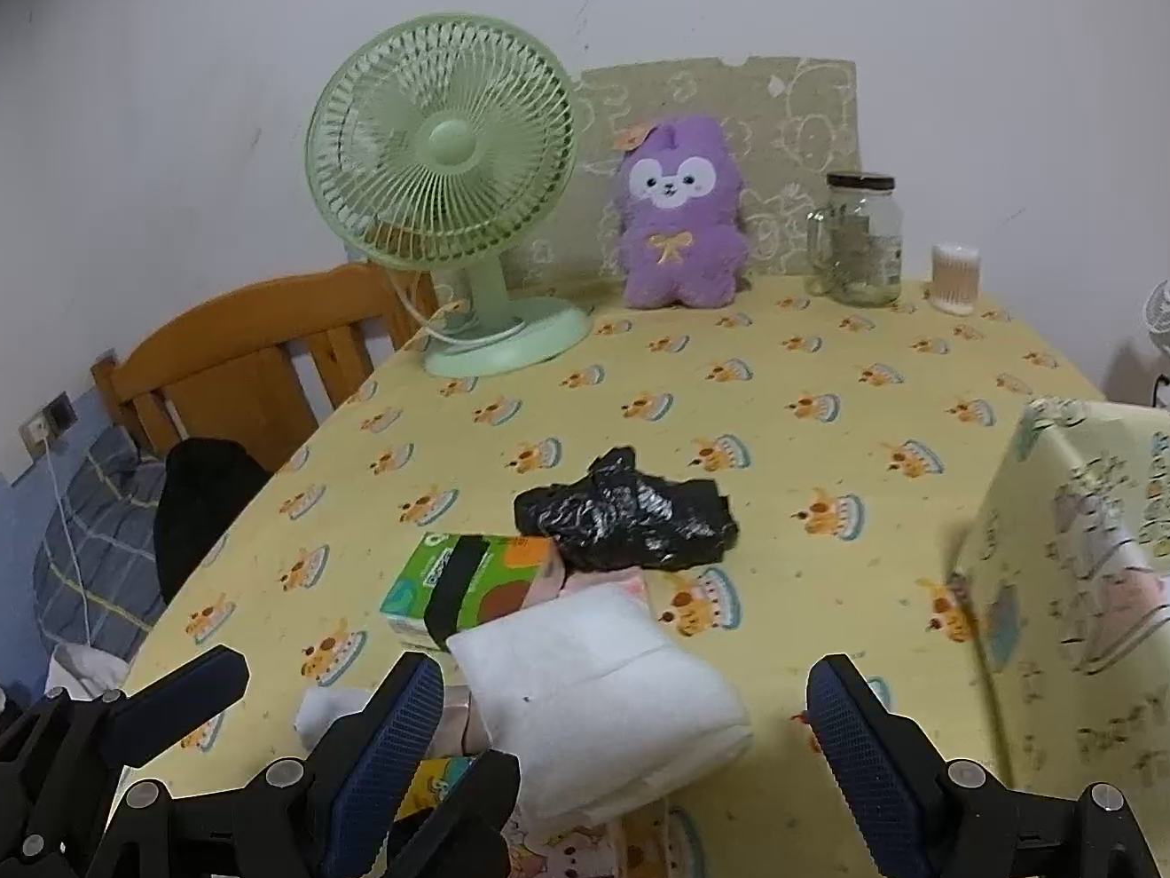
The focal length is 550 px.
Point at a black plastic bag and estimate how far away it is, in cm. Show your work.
Position in the image: (620, 518)
Edges: (514, 511), (727, 506)
Size in pixels = √((727 - 514)² + (511 - 506)²) = 213 px
Physical size ≈ 10.0 cm
Depth = focal length · physical size / size in pixels = 550 · 10.0 / 213 = 25.8 cm
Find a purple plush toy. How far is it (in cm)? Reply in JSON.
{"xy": [679, 185], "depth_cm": 47.5}
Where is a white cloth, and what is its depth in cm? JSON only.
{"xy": [610, 719], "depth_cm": 14.2}
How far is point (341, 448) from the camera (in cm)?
40.3
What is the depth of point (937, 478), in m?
0.27
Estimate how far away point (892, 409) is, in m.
0.33
